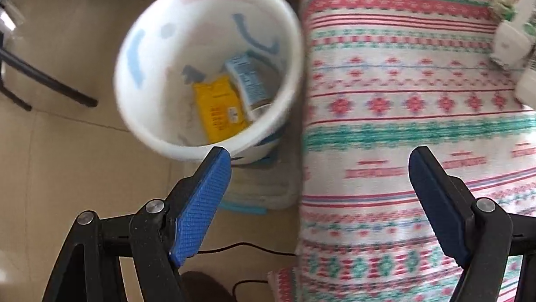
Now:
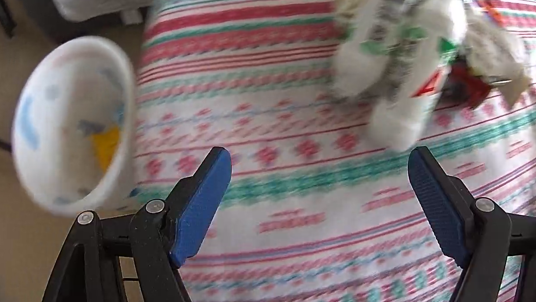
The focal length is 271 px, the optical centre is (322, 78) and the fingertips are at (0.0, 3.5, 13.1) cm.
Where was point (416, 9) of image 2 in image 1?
out of view
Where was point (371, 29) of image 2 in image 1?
[531, 15]
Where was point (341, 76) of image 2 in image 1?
[503, 47]
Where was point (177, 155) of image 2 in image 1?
[369, 96]
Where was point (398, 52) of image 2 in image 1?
out of view
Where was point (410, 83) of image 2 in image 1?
out of view
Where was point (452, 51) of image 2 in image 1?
out of view
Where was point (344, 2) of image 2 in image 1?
out of view
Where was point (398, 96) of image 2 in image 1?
out of view
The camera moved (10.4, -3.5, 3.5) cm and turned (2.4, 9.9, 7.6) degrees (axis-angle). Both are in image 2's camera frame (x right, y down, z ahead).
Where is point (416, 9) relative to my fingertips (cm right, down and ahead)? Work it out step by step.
Match in image 1: out of view, so can't triangulate
Depth ≈ 16.5 cm
Right of the camera ≈ 6.1 cm
Down from the camera ≈ -4.5 cm
From the fingertips = (right, down, depth) - fingertips = (6.1, -4.5, 16.5) - (0.0, 3.5, 13.1) = (6.1, -8.0, 3.4) cm
Is that point where the fingertips would close? no
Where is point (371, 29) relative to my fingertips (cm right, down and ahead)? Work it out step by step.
Match in image 1: (531, 15)
Lens distortion: too large to triangulate
Depth ≈ 17.4 cm
Right of the camera = (x - centre x) × depth / focal length = (371 - 322) × 17.4 / 271 = 3.1 cm
Down from the camera = (y - centre y) × depth / focal length = (29 - 78) × 17.4 / 271 = -3.1 cm
From the fingertips = (right, down, depth) - fingertips = (3.1, -3.1, 17.4) - (0.0, 3.5, 13.1) = (3.1, -6.6, 4.3) cm
Is that point where the fingertips would close? no
